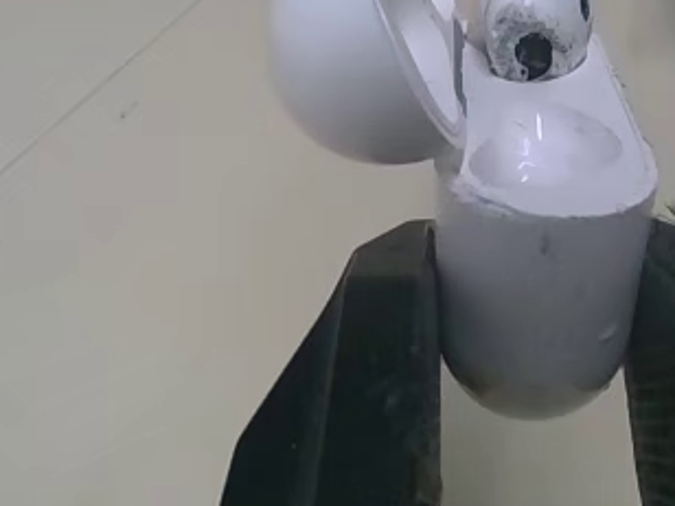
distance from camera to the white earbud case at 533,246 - 0.07 meters
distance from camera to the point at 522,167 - 0.07 meters
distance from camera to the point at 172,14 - 0.40 meters
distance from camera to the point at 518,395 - 0.08 meters
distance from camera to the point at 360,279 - 0.08 meters
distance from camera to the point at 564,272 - 0.07 meters
